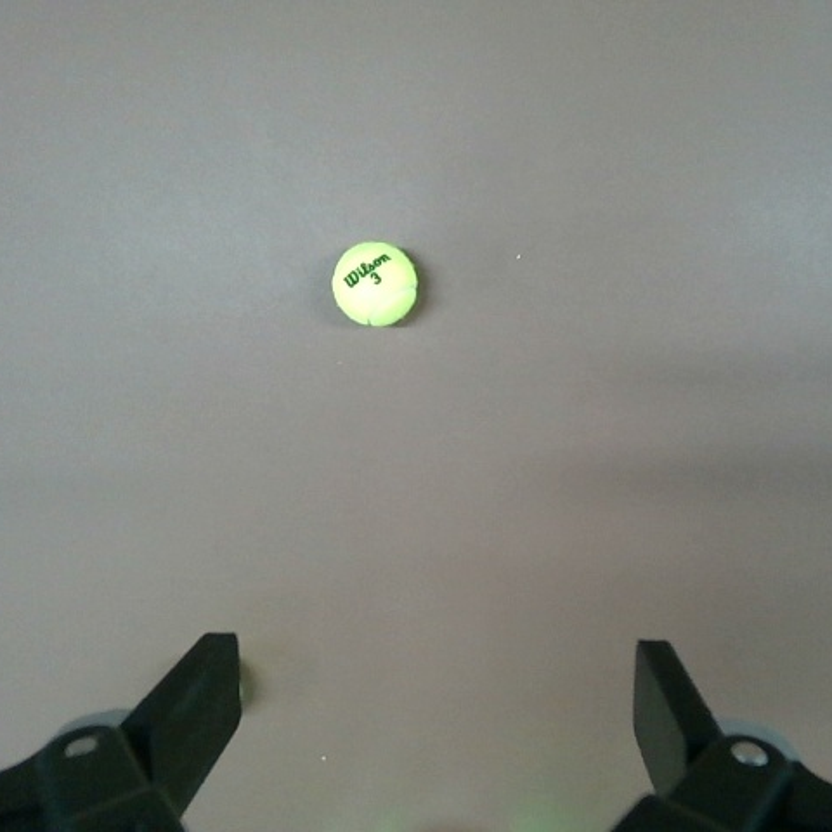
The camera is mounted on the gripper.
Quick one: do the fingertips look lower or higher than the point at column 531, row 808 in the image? higher
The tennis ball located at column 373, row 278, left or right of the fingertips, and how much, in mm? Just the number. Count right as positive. -75
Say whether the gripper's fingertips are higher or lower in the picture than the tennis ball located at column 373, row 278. lower
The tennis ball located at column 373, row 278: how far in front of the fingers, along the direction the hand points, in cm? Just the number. 38.1
